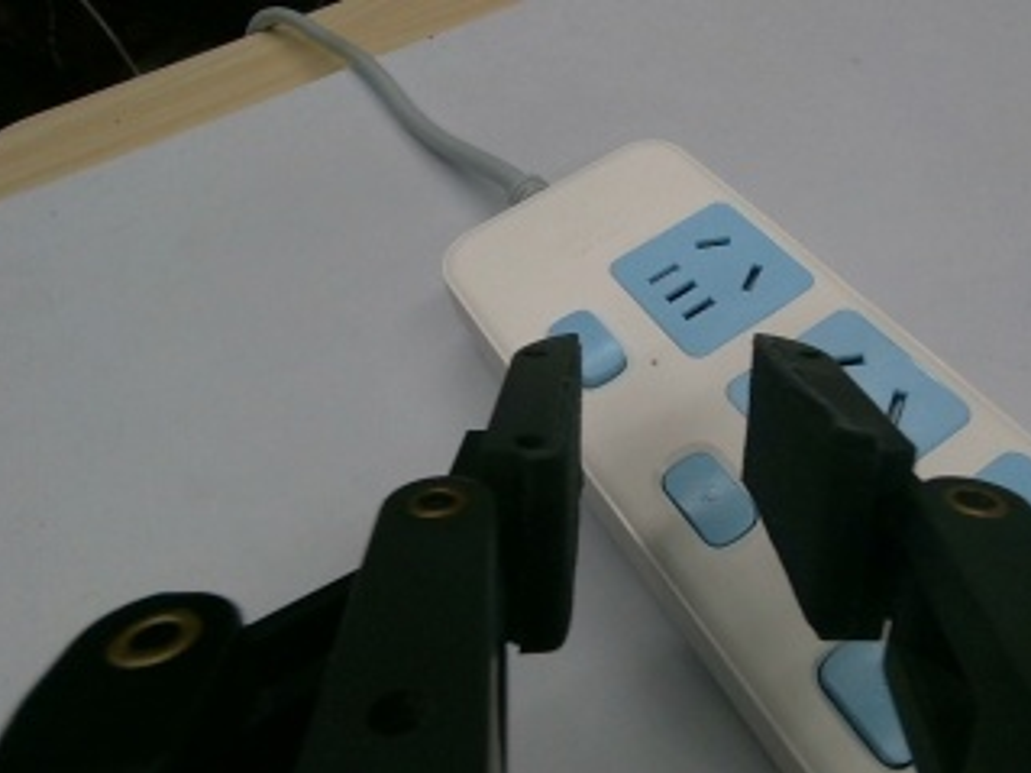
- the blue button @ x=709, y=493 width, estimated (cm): 1.1
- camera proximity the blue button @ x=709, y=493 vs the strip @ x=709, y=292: blue button
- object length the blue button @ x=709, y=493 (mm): 18
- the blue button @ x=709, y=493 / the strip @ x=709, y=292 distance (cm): 4.7
